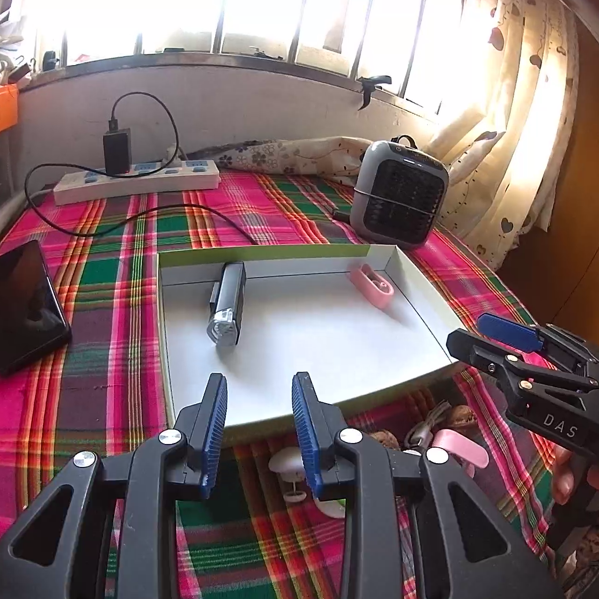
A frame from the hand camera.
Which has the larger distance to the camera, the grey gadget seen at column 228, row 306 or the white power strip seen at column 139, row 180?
the white power strip
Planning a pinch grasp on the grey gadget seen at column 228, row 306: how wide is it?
2.3cm
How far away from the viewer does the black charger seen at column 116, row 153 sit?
33.4cm
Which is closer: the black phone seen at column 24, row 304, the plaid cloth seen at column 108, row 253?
the black phone
